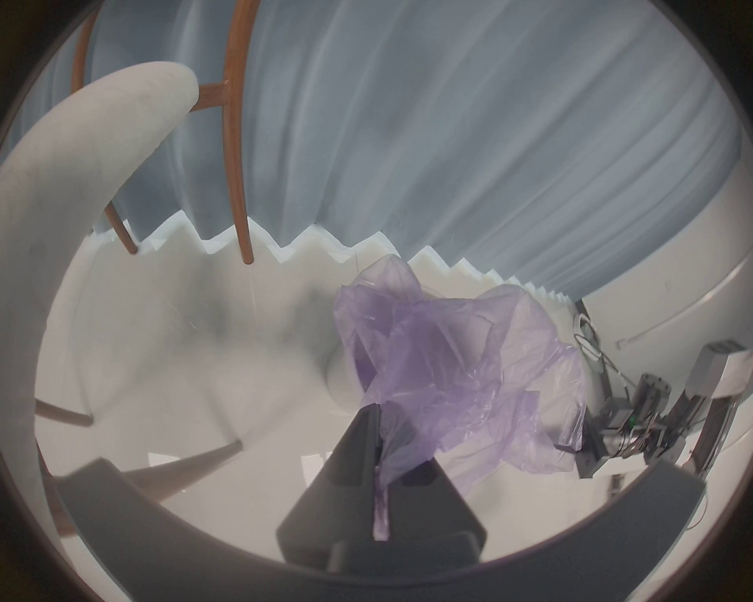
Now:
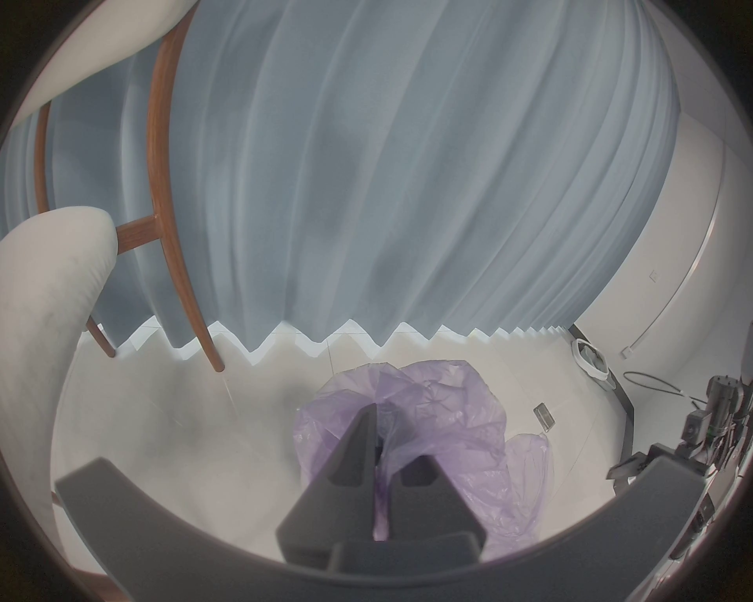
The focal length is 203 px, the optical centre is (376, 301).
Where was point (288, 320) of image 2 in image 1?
[319, 222]
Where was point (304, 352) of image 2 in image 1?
[331, 256]
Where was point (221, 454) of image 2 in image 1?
[243, 345]
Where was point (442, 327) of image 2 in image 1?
[464, 259]
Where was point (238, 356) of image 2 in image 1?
[266, 253]
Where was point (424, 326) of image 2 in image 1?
[448, 253]
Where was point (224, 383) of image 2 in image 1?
[250, 276]
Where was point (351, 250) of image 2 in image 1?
[404, 155]
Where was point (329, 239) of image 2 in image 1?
[384, 139]
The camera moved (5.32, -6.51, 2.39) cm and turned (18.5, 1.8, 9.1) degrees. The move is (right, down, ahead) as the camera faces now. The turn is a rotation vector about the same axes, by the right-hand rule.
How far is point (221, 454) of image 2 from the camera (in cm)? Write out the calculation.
Same point in image 1: (243, 345)
Lens distortion: too large to triangulate
Depth by eye ≈ 29.3 cm
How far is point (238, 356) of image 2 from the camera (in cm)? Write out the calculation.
Same point in image 1: (266, 253)
Lens distortion: too large to triangulate
Depth by eye ≈ 46.4 cm
